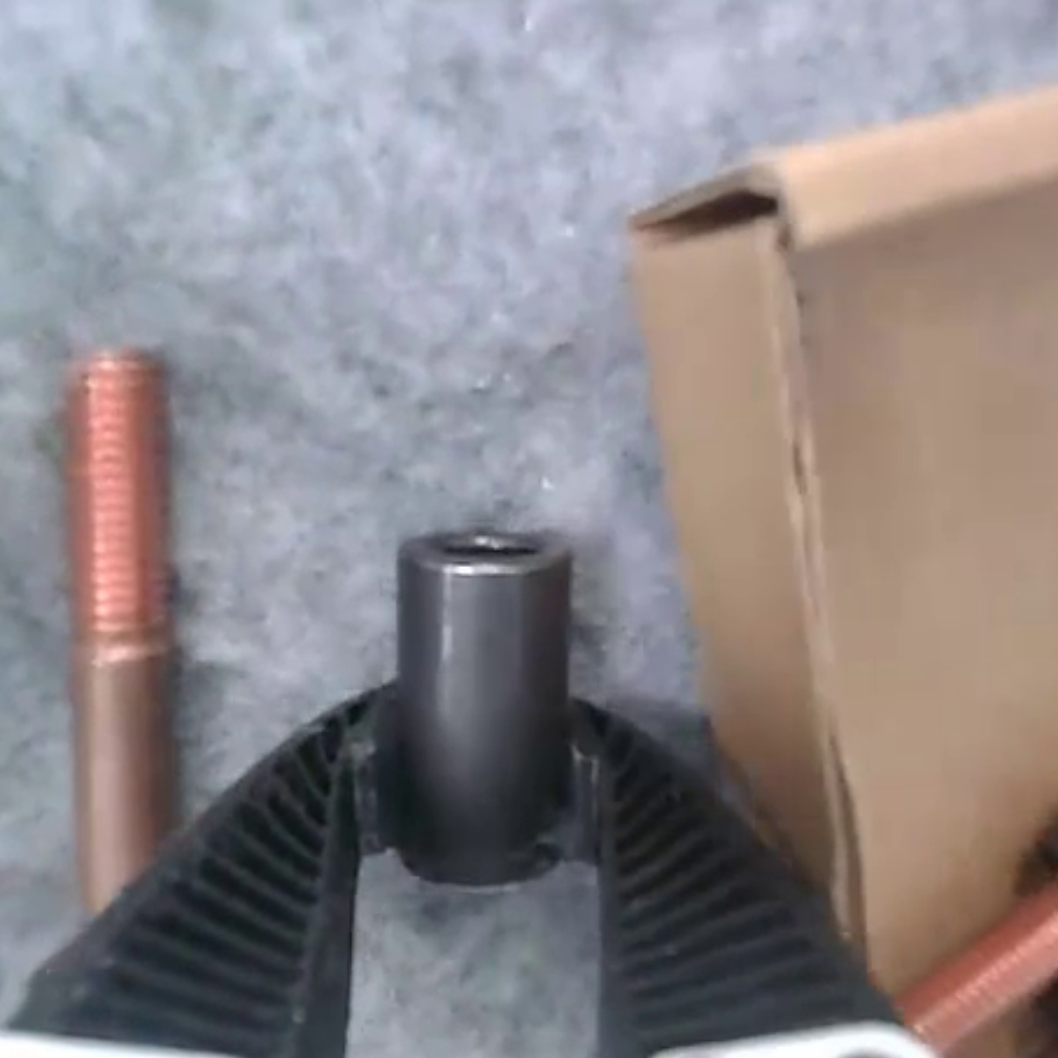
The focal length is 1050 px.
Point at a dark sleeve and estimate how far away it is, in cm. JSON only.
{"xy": [478, 700], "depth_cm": 11.5}
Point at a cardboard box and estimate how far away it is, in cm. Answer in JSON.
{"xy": [905, 467], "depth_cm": 15.0}
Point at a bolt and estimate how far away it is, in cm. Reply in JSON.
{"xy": [120, 632], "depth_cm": 13.1}
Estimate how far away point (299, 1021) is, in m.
0.08
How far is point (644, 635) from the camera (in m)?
0.15
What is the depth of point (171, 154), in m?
0.13
